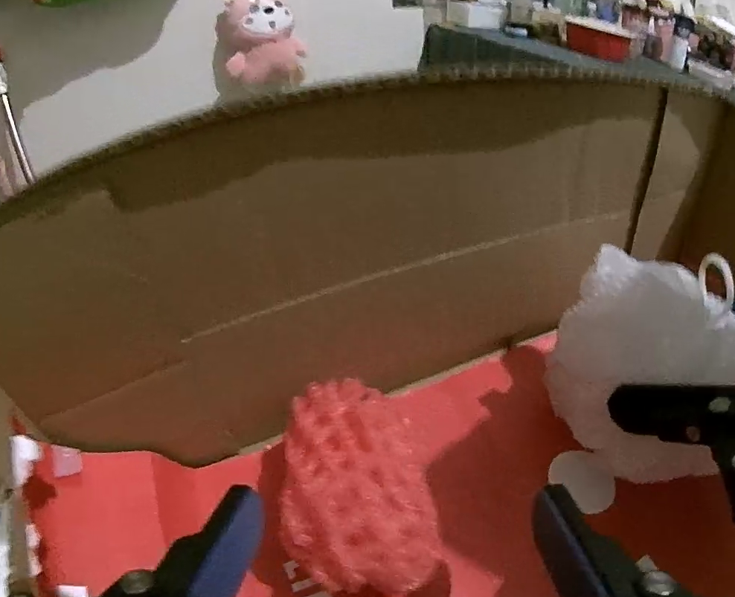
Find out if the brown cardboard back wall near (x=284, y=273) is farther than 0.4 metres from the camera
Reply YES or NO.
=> NO
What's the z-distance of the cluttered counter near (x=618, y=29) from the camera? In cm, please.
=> 81 centimetres, roughly.
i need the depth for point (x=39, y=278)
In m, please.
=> Point (x=39, y=278) sits about 0.12 metres away.
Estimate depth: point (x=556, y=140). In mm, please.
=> I'd say 169 millimetres.
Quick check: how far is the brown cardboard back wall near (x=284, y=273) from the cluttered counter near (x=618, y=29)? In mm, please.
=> It's about 1089 millimetres.
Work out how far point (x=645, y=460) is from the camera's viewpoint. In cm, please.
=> 14 centimetres.
